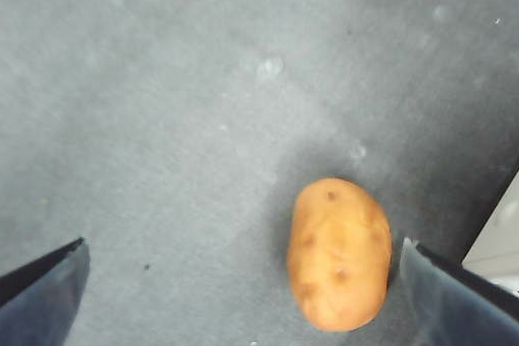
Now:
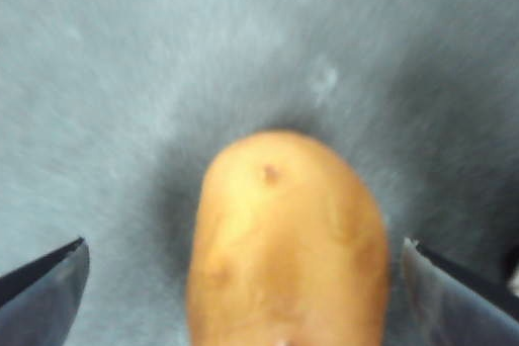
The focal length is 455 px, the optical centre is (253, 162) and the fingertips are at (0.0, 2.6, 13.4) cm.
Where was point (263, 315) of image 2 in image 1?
[329, 257]
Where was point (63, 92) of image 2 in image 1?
[218, 158]
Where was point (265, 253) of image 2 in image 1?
[329, 230]
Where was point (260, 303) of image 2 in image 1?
[327, 252]
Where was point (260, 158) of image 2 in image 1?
[326, 188]
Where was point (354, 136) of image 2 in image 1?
[376, 184]
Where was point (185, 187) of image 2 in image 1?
[281, 210]
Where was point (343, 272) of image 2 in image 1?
[366, 240]
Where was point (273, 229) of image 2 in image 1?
[333, 220]
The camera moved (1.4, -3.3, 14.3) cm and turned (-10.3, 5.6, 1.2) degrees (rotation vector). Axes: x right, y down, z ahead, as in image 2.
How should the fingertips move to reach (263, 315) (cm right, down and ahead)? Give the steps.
Match in image 1: (329, 257)
Lens distortion: small
Corrected for the turn = (329, 257) rotated by (10.3, -5.6, -1.2) degrees = (284, 172)
Disparity in y = 172 - 315 = -143 px
Pixels from centre = 172 - 162 = 10 px
Depth = (focal length * move down - pixels from centre * move ahead) / disparity = (455 * (-3.3) - 10 * 14.3) / (-143) = (-1501.5 - 143) / (-143) = -1644.5 / (-143) = 11.5 cm
Right of the camera = (x - centre x) * depth / focal length = (263 - 253) * 11.5 / 455 = 0.3 cm
Down from the camera = (y - centre y) * depth / focal length = (315 - 162) * 11.5 / 455 = 3.9 cm
From the fingertips = (right, down, depth) - fingertips = (0.3, 3.9, 11.5) - (0.0, 2.6, 13.4) = (0.3, 1.3, -1.9) cm
If I closed now, would that point be between the fingertips? yes
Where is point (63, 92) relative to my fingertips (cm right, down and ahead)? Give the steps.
Match in image 1: (218, 158)
Lens distortion: small
Corrected for the turn = (218, 158) rotated by (10.3, -5.6, -1.2) degrees = (171, 76)
Disparity in x = 171 - 63 = 108 px
Pixels from centre = 171 - 253 = -82 px
Depth = (focal length * move right - pixels from centre * move ahead) / disparity = (455 * 1.4 - (-82) * 14.3) / 108 = (637 - (-1172.6)) / 108 = 1809.6 / 108 = 16.8 cm
Right of the camera = (x - centre x) * depth / focal length = (63 - 253) * 16.8 / 455 = -7.0 cm
Down from the camera = (y - centre y) * depth / focal length = (92 - 162) * 16.8 / 455 = -2.6 cm
From the fingertips = (right, down, depth) - fingertips = (-7.0, -2.6, 16.8) - (0.0, 2.6, 13.4) = (-7.0, -5.2, 3.4) cm
If I closed now, would that point be between the fingertips? no
